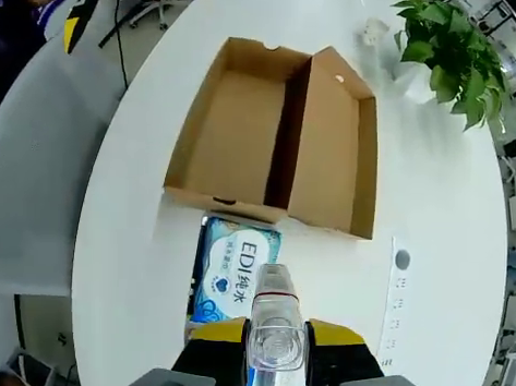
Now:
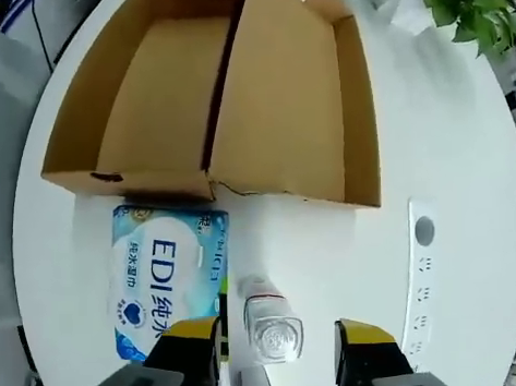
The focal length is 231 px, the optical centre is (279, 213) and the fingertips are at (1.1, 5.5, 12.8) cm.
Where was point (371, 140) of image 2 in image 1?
[372, 193]
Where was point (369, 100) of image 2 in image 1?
[375, 165]
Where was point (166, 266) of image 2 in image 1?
[249, 258]
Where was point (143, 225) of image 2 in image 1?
[236, 232]
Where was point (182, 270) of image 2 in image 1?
[258, 262]
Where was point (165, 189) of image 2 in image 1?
[254, 214]
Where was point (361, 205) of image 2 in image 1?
[359, 237]
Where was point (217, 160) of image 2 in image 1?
[292, 204]
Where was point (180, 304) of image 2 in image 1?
[254, 281]
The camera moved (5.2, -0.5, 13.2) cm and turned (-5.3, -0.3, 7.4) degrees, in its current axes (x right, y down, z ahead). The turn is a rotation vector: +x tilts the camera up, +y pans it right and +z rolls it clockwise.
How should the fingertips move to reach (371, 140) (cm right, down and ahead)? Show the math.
In image 1: (372, 193)
Lens distortion: too large to triangulate
Estimated depth: about 22.1 cm
Right of the camera: about 9.7 cm
Down from the camera: about -7.7 cm
From the fingertips = (right, down, depth) - fingertips = (9.7, -7.7, 22.1) - (1.1, 5.5, 12.8) = (8.6, -13.2, 9.3) cm
Between the fingers? no
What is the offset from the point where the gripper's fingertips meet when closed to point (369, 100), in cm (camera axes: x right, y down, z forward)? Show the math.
In image 1: (375, 165)
Lens distortion: too large to triangulate
Estimated depth: about 22.3 cm
Right of the camera: about 10.1 cm
Down from the camera: about -12.6 cm
From the fingertips = (right, down, depth) - fingertips = (10.1, -12.6, 22.3) - (1.1, 5.5, 12.8) = (9.0, -18.1, 9.5) cm
Between the fingers? no
